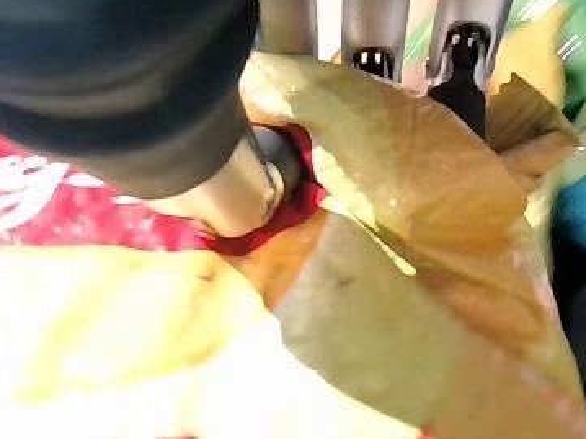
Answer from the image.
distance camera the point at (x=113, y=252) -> Looks like 113 mm.
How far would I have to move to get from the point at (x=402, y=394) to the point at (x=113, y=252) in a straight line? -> roughly 67 mm
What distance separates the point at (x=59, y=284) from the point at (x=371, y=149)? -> 74 mm or so.
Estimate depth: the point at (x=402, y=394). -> 103 mm, roughly.
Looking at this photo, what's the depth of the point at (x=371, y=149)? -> I'd estimate 110 mm.
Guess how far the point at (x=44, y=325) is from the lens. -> Approximately 110 mm.
